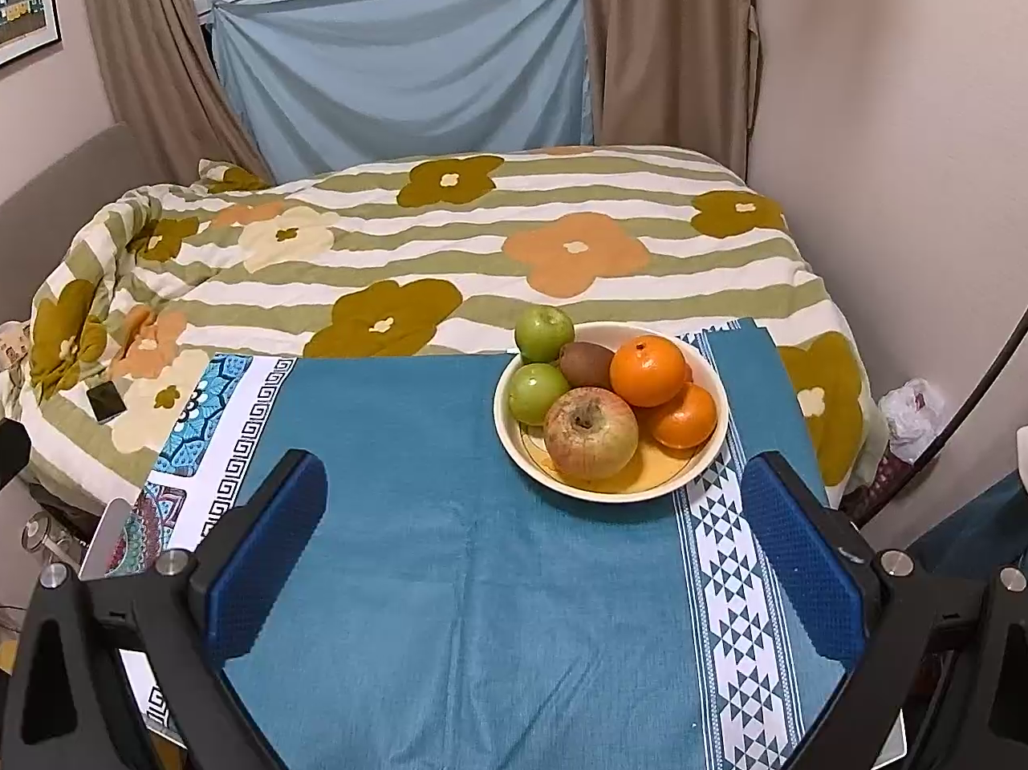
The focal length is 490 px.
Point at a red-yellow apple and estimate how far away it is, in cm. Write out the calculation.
Position in the image: (591, 434)
Edges: (571, 389), (610, 479)
Size in pixels = sqrt((610 - 571)^2 + (479 - 389)^2) = 98 px
Real size ≈ 7.4 cm
Depth = focal length * real size / size in pixels = 490 * 7.4 / 98 = 37.0 cm
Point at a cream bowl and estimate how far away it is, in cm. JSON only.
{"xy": [705, 455], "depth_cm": 35.4}
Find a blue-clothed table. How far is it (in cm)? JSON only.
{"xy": [465, 609], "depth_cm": 30.4}
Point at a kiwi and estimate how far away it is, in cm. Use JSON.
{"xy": [585, 363], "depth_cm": 40.0}
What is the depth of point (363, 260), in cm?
102.4
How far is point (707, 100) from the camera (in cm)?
140.5
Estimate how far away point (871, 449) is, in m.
0.667
